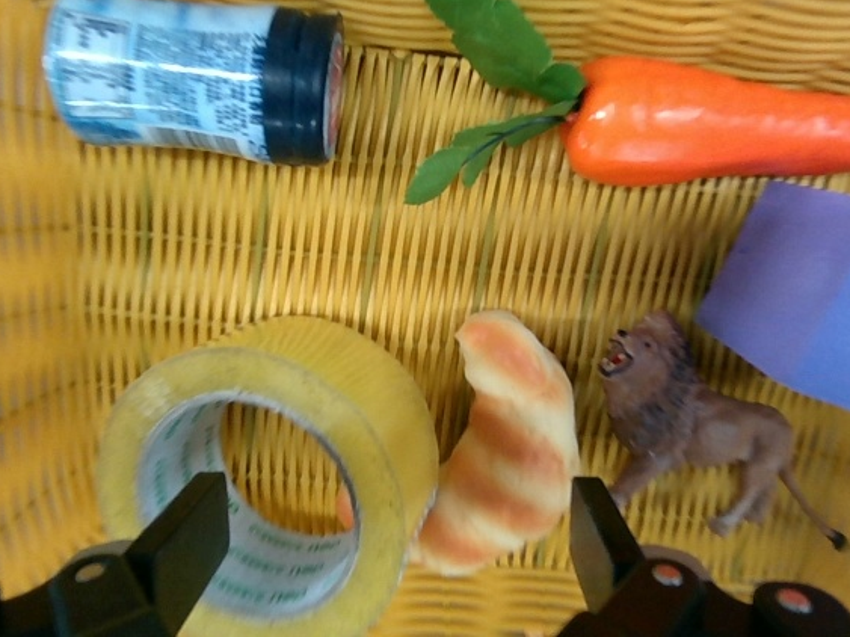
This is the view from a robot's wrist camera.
Q1. Scanning the photo from its right edge to its left, does the centre come after or before the yellow basket located at x=104, y=260?
A1. before

Q2. If the camera swivels sideways, in which direction, right or left, is the yellow basket located at x=104, y=260 lost before it is ever centred?
A2. right

